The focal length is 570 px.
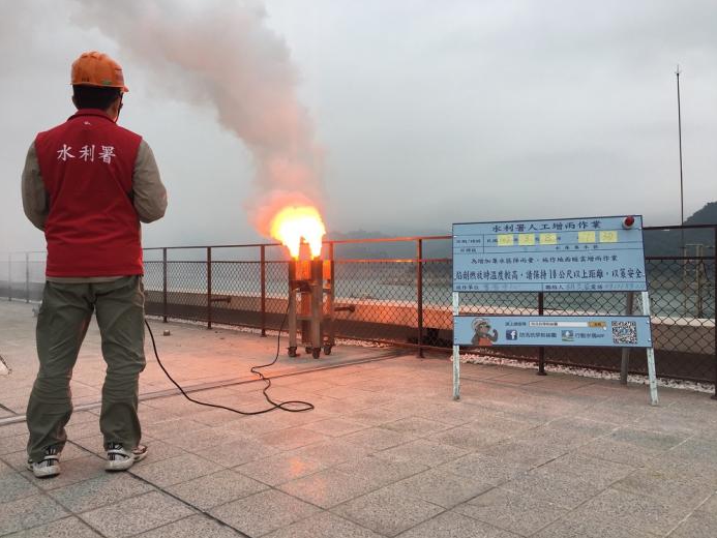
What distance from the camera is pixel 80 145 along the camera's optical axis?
3.03 metres

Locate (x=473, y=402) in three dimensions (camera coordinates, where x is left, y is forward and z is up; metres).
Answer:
(-0.96, 4.71, -1.12)

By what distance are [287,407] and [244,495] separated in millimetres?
1748

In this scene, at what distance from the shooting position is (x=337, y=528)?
8.01 feet

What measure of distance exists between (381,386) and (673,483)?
2.77 meters

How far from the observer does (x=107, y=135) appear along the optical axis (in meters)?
3.09

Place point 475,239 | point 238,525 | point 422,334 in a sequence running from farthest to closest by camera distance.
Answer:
point 422,334 > point 475,239 > point 238,525

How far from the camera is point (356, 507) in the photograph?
8.71ft

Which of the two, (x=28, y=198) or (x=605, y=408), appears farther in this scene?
(x=605, y=408)

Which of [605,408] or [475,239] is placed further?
[475,239]

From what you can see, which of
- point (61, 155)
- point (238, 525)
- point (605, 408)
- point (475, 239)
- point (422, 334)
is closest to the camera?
point (238, 525)

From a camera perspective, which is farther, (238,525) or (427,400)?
(427,400)

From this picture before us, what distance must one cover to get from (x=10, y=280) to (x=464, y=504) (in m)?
18.4

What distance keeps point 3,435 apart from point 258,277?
5592mm

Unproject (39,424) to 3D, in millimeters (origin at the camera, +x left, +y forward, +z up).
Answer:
(1733, 3076, -848)

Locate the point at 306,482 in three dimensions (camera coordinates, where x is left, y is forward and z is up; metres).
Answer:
(0.27, 2.97, -1.12)

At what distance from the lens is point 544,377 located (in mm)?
5764

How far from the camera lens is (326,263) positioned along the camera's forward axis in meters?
7.20

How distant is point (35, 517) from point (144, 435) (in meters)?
1.29

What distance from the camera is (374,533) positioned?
7.87 feet

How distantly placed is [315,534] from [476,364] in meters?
4.45

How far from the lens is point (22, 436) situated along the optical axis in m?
3.77

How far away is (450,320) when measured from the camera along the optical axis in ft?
23.4
